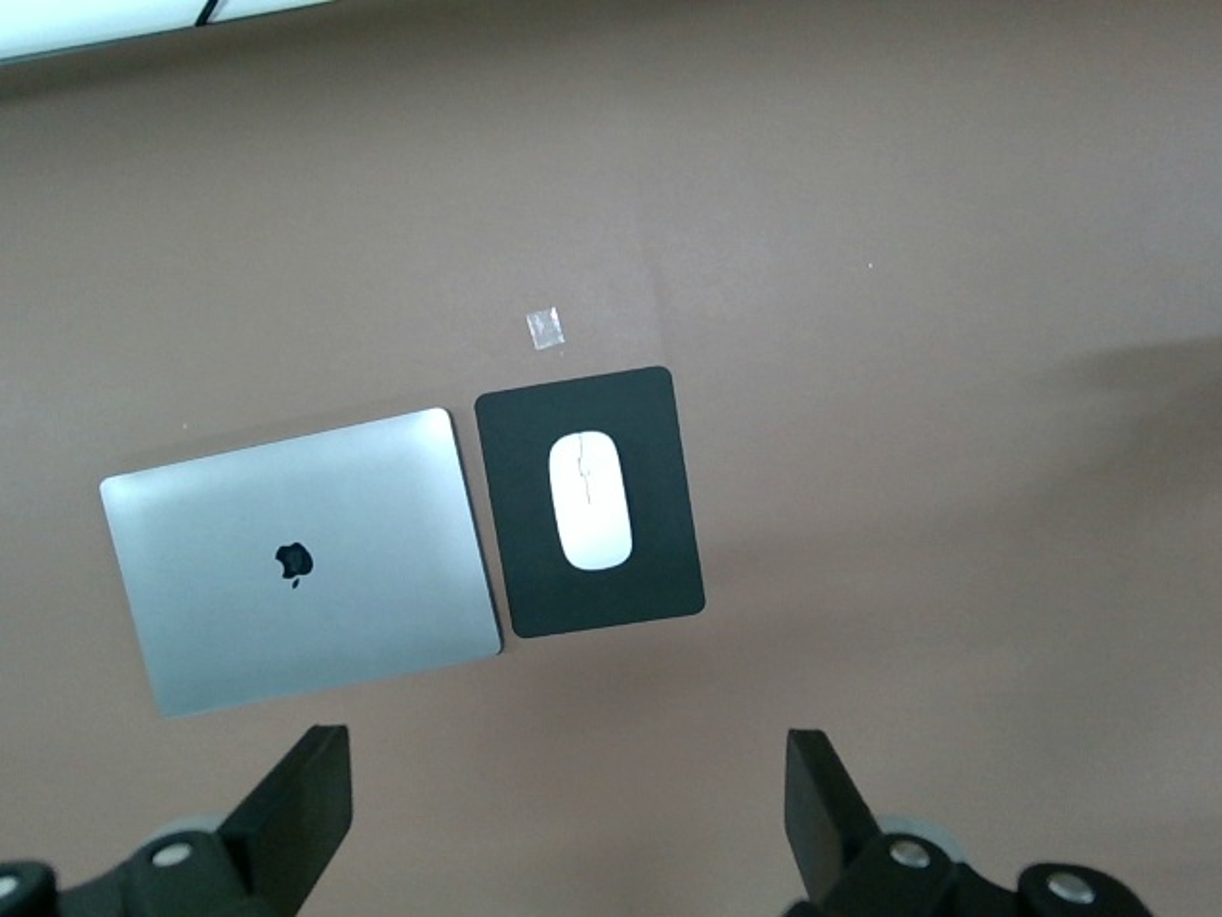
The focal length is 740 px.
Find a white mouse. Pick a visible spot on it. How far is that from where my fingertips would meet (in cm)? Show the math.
Where the fingertips would meet: at (570, 746), depth ≈ 16.4 cm
White mouse: at (583, 463), depth ≈ 60.6 cm
Ahead = object depth − fingertip depth = 60.6 − 16.4 = 44.2 cm
Right of the fingertips ≈ -1.7 cm
Down from the fingertips ≈ -6.5 cm
Distance = √(ahead² + right² + down²) = √(44.2² + (-1.7)² + (-6.5)²) = 44.7 cm
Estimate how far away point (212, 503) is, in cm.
60.9
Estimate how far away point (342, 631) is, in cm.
61.6
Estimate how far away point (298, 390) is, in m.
0.609
